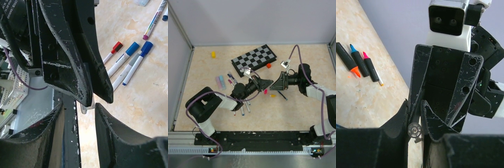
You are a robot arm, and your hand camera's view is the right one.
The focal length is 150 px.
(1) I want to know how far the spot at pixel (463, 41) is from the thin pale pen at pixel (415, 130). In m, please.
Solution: Around 0.124 m.
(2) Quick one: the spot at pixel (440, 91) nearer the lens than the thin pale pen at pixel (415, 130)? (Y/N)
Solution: N
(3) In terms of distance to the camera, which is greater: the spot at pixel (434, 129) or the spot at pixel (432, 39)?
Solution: The spot at pixel (432, 39) sits farther back.
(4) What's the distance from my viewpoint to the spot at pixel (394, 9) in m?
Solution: Somewhere near 0.661 m.
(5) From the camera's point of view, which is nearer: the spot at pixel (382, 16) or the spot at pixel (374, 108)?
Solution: The spot at pixel (374, 108).
